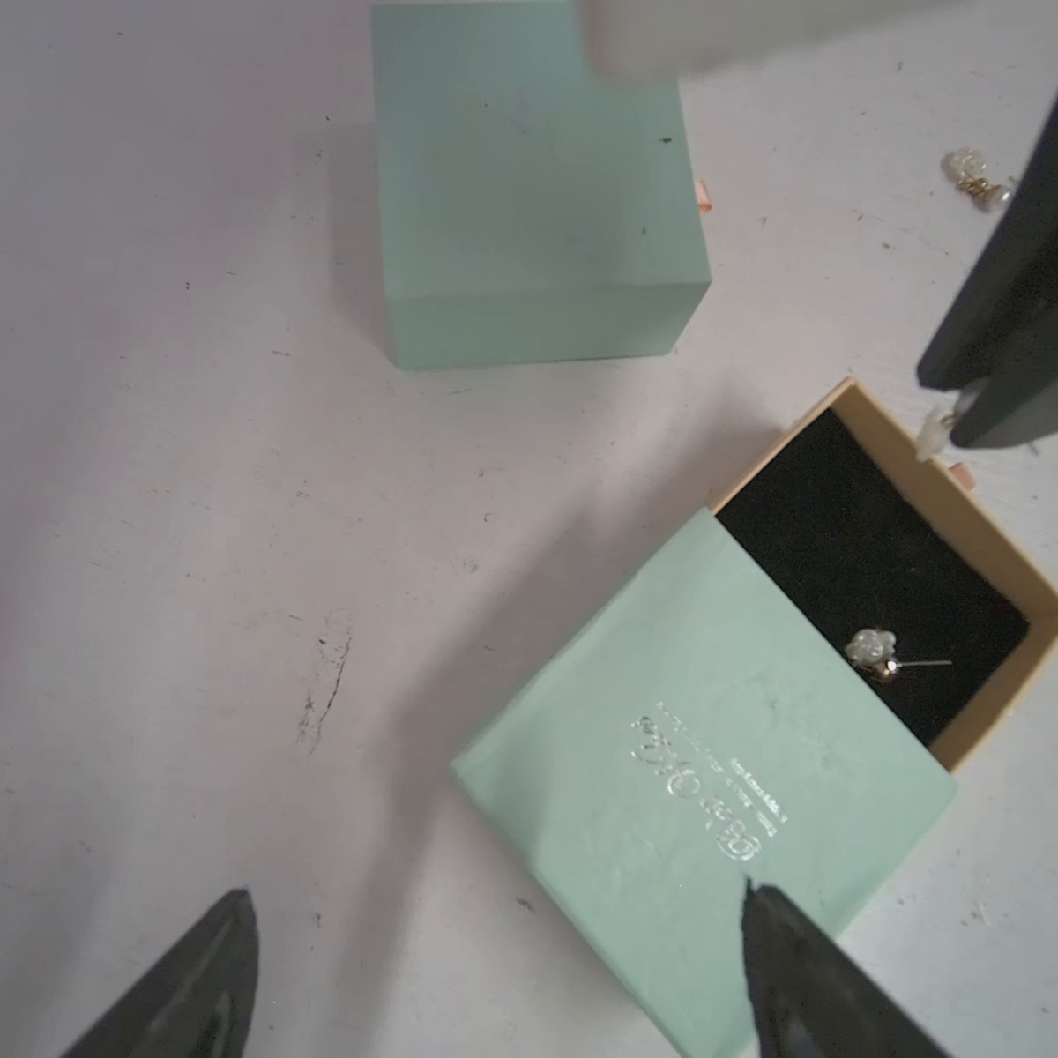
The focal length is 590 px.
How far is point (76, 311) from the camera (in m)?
0.199
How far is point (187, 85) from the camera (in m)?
0.215
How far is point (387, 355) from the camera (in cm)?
19.7
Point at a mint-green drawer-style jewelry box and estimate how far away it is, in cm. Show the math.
Location: (543, 240)
Edges: (379, 188), (690, 170)
Size in the image = √((690 − 379)² + (188 − 170)²) = 312 px
True size ≈ 8.9 cm
Distance from the camera = focal length × true size / size in the image = 590 × 8.9 / 312 = 16.8 cm
